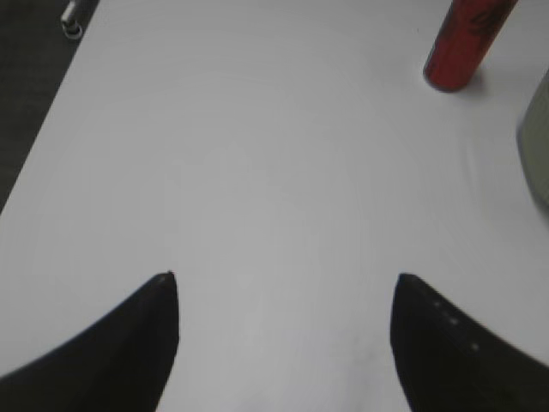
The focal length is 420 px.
> In this picture, the red drink can is left of the gripper or right?
right
> in the cam frame, jaws up or down toward the red drink can
up
> How far must the jaws travel forward to reach the level of the red drink can (metres)?
0.355
